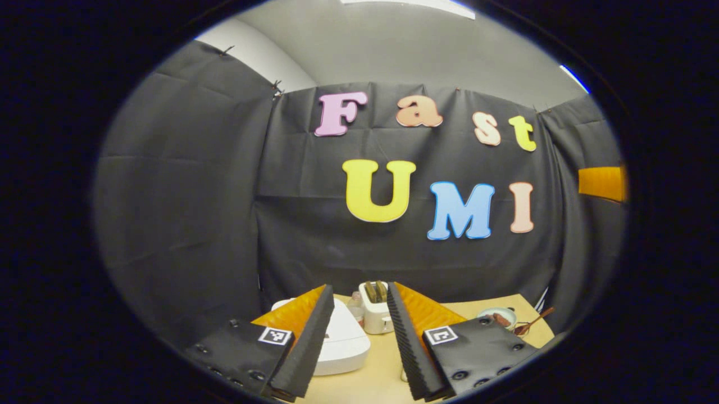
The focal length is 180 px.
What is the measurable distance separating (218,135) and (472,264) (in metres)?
1.57

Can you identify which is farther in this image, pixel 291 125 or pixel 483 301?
pixel 291 125

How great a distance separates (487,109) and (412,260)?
1109 mm

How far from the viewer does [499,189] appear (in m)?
0.73

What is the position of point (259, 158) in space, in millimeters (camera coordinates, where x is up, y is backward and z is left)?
(341, -991, 648)

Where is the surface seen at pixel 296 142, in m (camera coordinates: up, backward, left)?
(0.437, -0.987, 0.392)

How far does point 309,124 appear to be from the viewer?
0.98m

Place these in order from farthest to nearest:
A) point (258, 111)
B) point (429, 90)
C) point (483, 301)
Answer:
point (258, 111) > point (429, 90) > point (483, 301)

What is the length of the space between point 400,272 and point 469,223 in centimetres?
46.6

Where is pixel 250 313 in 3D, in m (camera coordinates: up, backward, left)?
(-0.746, -0.736, 0.667)

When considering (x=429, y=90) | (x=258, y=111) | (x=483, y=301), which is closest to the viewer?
(x=483, y=301)

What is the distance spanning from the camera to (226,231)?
726 millimetres

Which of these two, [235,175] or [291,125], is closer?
[235,175]

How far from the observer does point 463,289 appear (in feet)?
2.62

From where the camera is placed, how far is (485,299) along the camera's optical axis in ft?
2.49

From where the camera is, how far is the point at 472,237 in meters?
0.78

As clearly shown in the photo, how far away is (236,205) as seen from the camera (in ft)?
2.66

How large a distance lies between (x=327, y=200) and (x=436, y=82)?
3.580 feet

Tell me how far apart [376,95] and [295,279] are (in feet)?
4.38

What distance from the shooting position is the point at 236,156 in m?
0.80

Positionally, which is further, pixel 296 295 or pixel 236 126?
pixel 296 295

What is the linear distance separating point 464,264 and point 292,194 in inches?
41.14

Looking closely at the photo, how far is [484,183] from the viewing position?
0.75 metres
